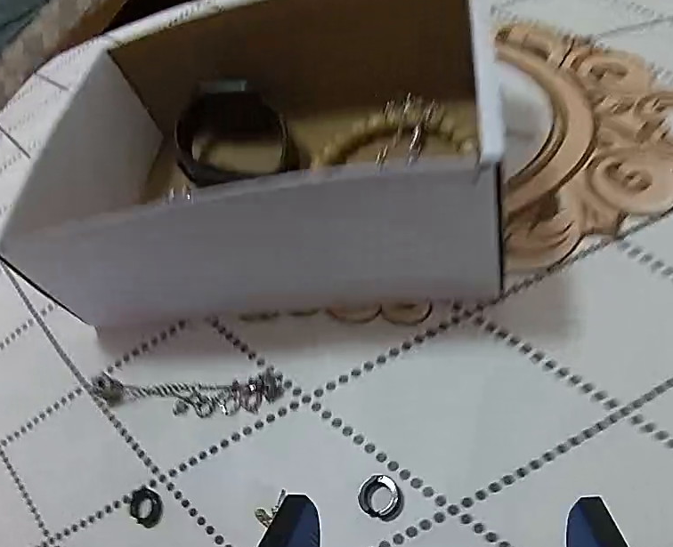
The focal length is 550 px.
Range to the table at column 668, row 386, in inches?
I'd estimate 5.9 inches.
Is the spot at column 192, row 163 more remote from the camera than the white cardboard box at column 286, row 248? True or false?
true
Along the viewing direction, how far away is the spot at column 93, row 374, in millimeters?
Close to 220 millimeters.
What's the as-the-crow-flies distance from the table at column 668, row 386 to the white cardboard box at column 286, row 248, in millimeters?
approx 130 millimeters
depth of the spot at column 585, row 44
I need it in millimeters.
Maybe 251 millimeters.
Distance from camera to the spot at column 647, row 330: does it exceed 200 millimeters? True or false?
false
